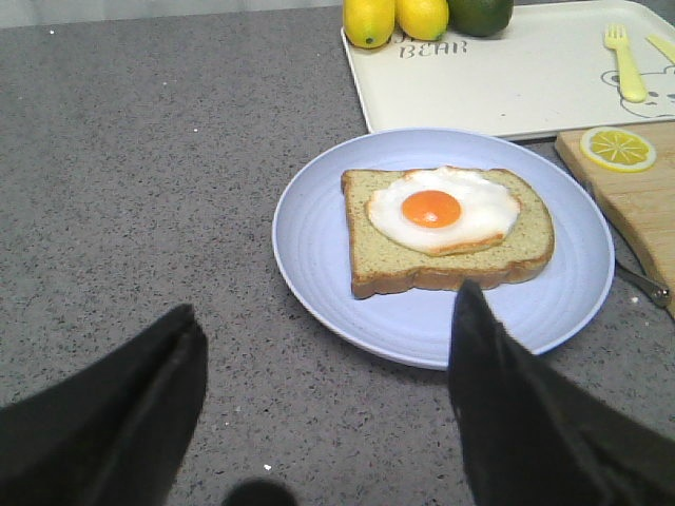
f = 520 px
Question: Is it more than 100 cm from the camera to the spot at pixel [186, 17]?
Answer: no

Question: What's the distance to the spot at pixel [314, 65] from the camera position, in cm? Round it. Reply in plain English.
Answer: The spot at pixel [314, 65] sits about 58 cm away.

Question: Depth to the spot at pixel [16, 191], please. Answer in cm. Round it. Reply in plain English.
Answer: The camera is 44 cm from the spot at pixel [16, 191].

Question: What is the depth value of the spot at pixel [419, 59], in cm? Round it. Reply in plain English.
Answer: It's roughly 58 cm from the lens.

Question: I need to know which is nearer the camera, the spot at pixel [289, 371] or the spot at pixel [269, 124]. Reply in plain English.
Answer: The spot at pixel [289, 371] is nearer.

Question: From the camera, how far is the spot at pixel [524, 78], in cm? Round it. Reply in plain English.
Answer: Maybe 54 cm.

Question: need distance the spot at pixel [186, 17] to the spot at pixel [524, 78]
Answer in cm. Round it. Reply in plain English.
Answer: About 44 cm apart.

